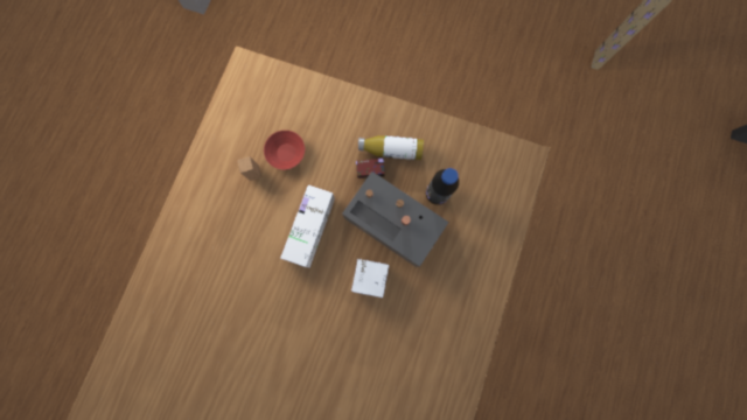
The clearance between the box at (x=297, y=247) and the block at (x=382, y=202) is 4 centimeters.
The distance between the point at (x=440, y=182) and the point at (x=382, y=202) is 14 centimeters.
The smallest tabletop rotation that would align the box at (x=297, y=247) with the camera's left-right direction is 71°.
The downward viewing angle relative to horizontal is 80°.
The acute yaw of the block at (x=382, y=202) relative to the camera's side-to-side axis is 34°.
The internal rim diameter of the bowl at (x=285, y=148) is 9 centimeters.
